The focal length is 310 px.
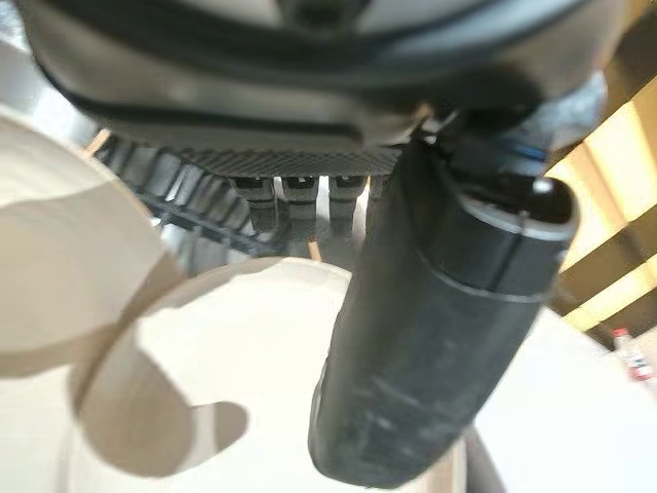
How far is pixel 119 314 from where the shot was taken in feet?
0.634

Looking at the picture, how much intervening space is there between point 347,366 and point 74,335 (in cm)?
18.2

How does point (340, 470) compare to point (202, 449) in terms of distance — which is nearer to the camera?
point (340, 470)

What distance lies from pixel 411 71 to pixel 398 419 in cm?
6.7

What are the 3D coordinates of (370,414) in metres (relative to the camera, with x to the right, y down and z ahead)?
(0.007, 0.036, 0.072)

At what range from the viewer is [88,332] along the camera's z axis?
0.588 ft

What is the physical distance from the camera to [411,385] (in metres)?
0.063

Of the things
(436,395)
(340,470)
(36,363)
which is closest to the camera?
(436,395)

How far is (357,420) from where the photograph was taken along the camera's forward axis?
7.6 cm

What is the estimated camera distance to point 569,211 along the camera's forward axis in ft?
0.154

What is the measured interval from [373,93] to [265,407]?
20.1cm

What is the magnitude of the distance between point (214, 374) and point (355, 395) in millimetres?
155

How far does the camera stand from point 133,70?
42 mm

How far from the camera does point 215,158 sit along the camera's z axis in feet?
0.245

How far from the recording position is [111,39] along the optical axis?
0.039 metres

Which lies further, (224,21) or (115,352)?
(115,352)

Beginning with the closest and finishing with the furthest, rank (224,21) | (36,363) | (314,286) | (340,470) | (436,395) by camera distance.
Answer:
(224,21) < (436,395) < (340,470) < (36,363) < (314,286)

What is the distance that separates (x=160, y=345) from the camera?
19.1cm

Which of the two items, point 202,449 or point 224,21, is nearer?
point 224,21

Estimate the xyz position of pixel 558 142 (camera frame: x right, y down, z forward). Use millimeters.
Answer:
(36, -20, 51)

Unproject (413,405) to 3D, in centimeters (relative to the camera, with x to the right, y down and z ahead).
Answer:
(1.5, 3.1, 6.6)

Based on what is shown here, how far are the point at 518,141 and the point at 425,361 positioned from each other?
41 millimetres
